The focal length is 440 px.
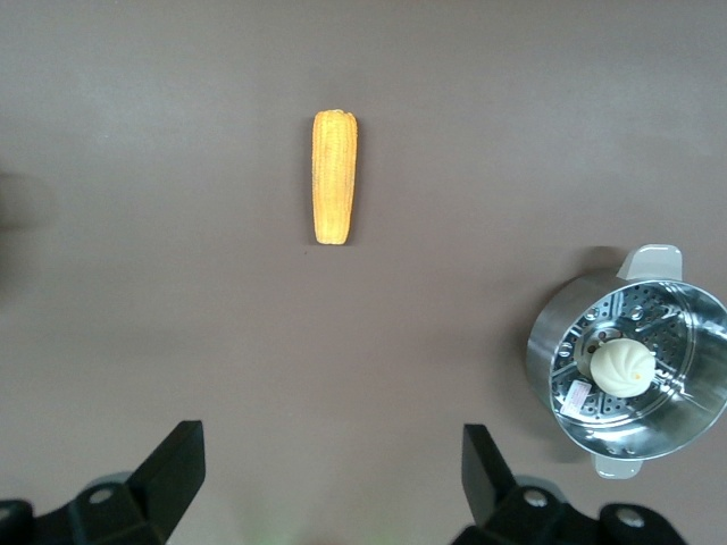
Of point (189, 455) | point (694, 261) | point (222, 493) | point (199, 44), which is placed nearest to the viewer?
point (189, 455)

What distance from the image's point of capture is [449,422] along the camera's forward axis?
626mm

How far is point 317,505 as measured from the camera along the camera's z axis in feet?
2.144

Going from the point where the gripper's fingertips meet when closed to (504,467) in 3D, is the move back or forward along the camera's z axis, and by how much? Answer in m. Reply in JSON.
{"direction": "back", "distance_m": 0.045}

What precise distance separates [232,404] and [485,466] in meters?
0.555

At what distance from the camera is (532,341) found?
57.8cm

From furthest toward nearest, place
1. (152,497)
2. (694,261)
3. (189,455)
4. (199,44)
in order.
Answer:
(694,261) → (199,44) → (189,455) → (152,497)

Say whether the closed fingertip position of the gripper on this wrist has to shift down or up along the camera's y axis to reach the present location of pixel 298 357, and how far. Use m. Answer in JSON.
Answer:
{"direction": "down", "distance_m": 0.053}

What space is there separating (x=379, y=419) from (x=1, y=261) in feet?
1.768

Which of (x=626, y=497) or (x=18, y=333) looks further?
(x=626, y=497)

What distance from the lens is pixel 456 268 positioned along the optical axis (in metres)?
0.574

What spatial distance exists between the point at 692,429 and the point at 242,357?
596mm

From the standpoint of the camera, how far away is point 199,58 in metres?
0.509

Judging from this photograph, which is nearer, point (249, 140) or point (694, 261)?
point (249, 140)

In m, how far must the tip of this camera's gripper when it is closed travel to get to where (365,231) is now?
0.413

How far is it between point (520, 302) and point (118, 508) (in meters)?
0.553

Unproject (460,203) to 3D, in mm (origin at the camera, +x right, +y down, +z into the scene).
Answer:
(119, -89, 555)

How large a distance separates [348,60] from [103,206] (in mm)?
350

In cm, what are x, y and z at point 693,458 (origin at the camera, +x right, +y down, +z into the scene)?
(48.8, 27.5, 65.0)

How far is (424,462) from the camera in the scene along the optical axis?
64.0 cm

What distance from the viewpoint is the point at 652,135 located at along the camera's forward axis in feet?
1.777

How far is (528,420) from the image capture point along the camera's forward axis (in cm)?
62.8

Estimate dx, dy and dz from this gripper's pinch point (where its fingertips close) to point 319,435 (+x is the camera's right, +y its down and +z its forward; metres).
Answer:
(-0.056, 0.170, 0.462)

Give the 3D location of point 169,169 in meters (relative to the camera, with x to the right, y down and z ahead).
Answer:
(-0.241, -0.129, 0.537)

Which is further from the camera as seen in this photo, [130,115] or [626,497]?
[626,497]

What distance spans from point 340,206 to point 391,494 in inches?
17.17

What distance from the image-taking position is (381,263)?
57.1 cm
